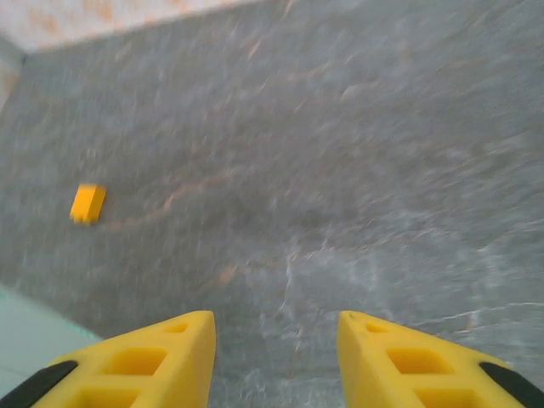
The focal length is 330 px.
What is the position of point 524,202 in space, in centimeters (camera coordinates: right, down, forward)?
(17.5, 0.1, 23.0)

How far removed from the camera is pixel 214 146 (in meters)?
0.362

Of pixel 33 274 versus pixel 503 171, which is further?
pixel 33 274

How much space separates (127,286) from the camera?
34.5cm

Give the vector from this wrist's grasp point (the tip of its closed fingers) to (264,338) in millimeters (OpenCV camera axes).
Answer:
(-9, 77, 177)

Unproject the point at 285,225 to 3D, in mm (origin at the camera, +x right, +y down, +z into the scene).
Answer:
(9, 22, 297)

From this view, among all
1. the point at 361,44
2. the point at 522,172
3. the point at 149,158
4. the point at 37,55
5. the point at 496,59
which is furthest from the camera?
the point at 37,55

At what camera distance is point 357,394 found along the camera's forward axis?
0.074 m

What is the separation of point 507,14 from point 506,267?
217mm

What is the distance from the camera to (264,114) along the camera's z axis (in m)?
0.349

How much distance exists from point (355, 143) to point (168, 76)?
0.911 ft

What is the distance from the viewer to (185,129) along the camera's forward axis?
0.389 meters

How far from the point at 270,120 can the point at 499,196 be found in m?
0.213

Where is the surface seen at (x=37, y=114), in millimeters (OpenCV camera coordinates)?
(-389, -142, 538)

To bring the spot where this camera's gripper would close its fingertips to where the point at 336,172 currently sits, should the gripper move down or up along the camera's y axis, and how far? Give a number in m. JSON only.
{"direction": "up", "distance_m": 0.060}

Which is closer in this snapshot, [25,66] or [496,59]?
[496,59]

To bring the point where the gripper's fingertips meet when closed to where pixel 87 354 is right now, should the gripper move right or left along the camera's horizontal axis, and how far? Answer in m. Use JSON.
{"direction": "left", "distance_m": 0.039}

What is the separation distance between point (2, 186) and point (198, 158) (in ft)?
1.202

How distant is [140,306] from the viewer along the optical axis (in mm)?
330

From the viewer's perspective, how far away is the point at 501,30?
0.279 meters

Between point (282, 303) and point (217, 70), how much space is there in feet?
0.936

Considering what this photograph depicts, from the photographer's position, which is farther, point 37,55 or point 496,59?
point 37,55

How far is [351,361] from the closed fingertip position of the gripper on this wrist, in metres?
0.023

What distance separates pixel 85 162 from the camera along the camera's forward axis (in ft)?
1.457

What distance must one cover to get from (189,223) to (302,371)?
0.576ft

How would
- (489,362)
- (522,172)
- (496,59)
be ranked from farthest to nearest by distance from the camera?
(496,59)
(522,172)
(489,362)

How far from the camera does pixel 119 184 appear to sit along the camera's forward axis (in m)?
0.402
